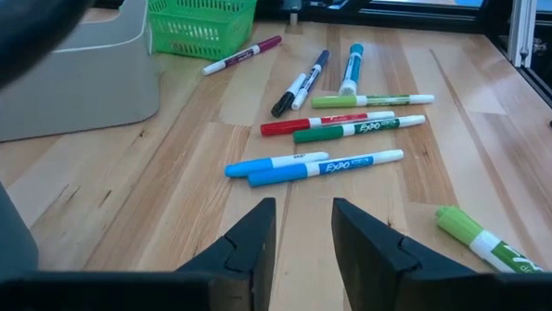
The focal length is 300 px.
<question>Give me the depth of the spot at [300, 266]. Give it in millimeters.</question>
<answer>The camera is 195 mm from the spot at [300, 266].</answer>
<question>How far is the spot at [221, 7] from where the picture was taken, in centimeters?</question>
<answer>It's 46.6 cm away.</answer>
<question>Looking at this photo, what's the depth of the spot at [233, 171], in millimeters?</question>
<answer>Estimated at 245 mm.</answer>
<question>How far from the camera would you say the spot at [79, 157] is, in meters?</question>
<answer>I'd estimate 0.267 m.</answer>
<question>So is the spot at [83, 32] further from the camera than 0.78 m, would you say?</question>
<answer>no</answer>
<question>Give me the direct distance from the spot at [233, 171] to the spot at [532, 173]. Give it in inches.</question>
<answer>I'd say 10.3 in.</answer>
